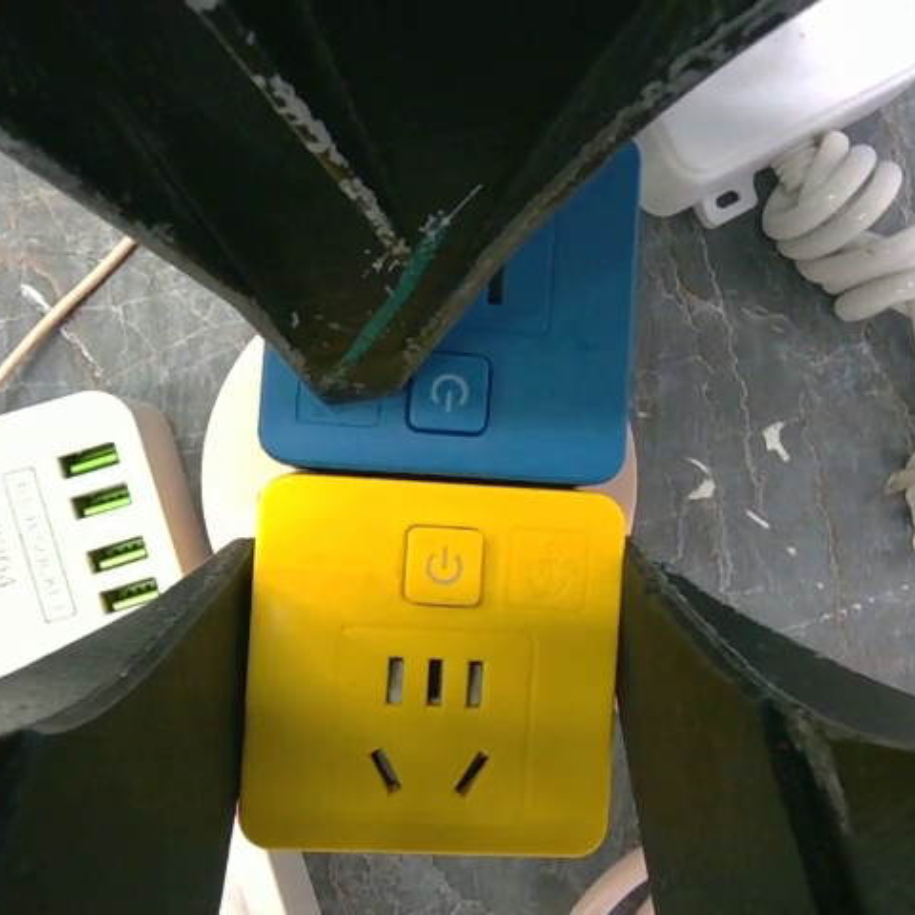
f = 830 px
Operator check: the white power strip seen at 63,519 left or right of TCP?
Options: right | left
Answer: left
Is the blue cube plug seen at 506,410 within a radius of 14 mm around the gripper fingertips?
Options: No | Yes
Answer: No
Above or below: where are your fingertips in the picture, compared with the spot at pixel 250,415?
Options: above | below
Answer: below
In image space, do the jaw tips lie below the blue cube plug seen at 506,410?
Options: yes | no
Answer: yes
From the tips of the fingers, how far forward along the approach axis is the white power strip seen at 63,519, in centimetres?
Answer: 2.2 cm
